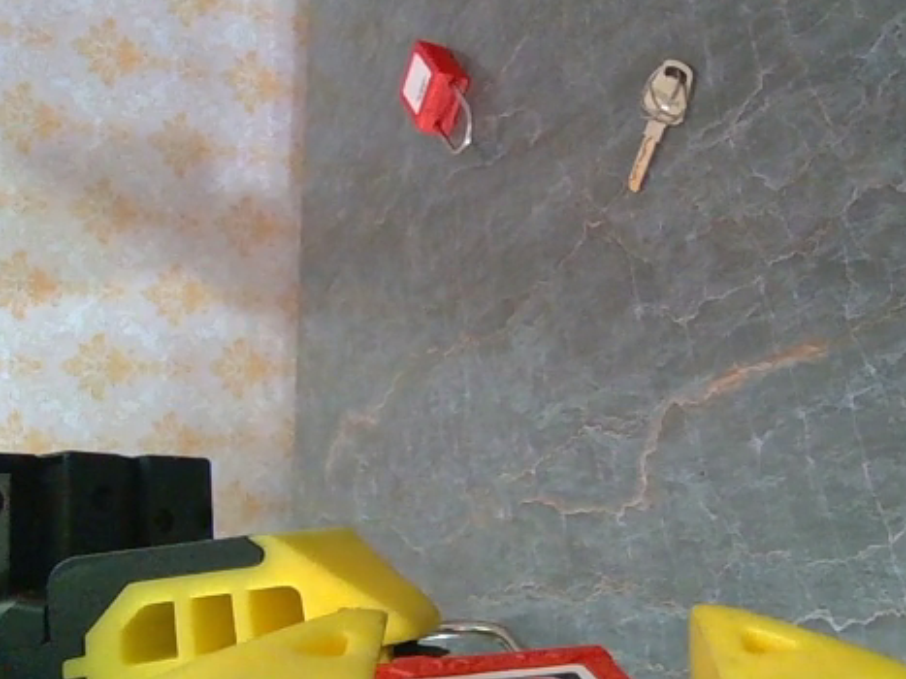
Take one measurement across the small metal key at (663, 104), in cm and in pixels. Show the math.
True size ≈ 4.3 cm
Edge pixels: (647, 171), (674, 61)
Size in pixels = sqrt((674 - 647)^2 + (171 - 61)^2) = 113 px
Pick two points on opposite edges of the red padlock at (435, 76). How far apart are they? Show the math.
True size ≈ 5.1 cm
Edge pixels: (435, 45), (435, 132)
Size in pixels = 132 - 45 = 87 px
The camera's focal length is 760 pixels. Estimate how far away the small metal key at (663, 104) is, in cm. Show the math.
Distance = focal length * true size / size in pixels = 760 * 4.3 / 113 = 28.9 cm
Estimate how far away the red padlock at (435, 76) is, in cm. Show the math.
Distance = focal length * true size / size in pixels = 760 * 5.1 / 87 = 44.6 cm
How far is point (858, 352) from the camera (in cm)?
22.9
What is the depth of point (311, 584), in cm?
14.6
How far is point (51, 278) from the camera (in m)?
0.66
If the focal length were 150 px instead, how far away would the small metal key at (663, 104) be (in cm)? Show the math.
Distance = focal length * true size / size in pixels = 150 * 4.3 / 113 = 5.7 cm
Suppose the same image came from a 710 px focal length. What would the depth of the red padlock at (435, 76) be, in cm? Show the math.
Distance = focal length * true size / size in pixels = 710 * 5.1 / 87 = 41.6 cm
